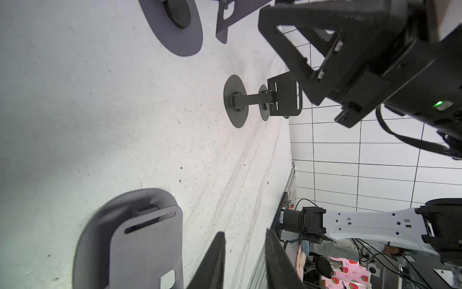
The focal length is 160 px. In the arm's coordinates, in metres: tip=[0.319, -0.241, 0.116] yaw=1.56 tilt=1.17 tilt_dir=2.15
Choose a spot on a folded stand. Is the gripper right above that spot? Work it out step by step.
Folded stand: at (140, 237)
Where the gripper would land: (150, 214)
Error right in the picture ≈ -0.009 m
Error up in the picture ≈ -0.014 m
Picture right, in the arm's axes = (cos(yaw), sin(yaw)) = (cos(1.56), sin(1.56)) = (0.011, 1.000)
Picture up, in the arm's axes = (-sin(yaw), cos(yaw)) = (-1.000, 0.011)
Move = error right × picture right + error up × picture up = -0.009 × (0.011, 1.000) + (-0.014) × (-1.000, 0.011) = (0.014, -0.009) m
Target = tip + move = (0.319, -0.241) + (0.014, -0.009) = (0.333, -0.250) m
Distance to move = √(0.014² + (-0.009)²) = 0.017 m
Lined up (within 0.02 m)? 0.017 < 0.02, so yes
